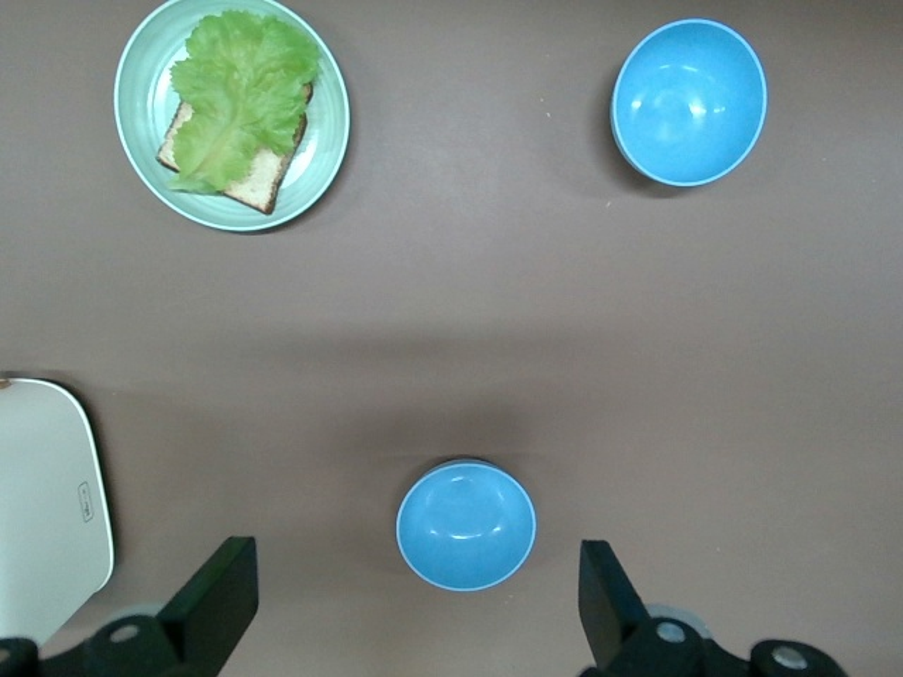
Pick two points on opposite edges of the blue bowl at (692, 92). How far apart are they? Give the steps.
Physical size ≈ 13.2 cm
Edges: (618, 79), (762, 126)
Size in pixels = sqrt((762 - 618)^2 + (126 - 79)^2) = 151 px
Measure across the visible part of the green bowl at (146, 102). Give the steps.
Physical size ≈ 20.1 cm
Edges: (116, 115), (349, 115)
Size in pixels = 349 - 116 = 233 px
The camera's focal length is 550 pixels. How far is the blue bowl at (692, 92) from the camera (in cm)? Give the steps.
Depth = focal length * physical size / size in pixels = 550 * 13.2 / 151 = 48.1 cm
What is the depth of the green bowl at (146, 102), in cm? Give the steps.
Depth = focal length * physical size / size in pixels = 550 * 20.1 / 233 = 47.4 cm
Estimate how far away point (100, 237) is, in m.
0.51
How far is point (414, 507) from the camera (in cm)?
54.9
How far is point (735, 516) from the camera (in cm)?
59.7
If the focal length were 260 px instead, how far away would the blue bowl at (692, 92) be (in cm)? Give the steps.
Depth = focal length * physical size / size in pixels = 260 * 13.2 / 151 = 22.7 cm
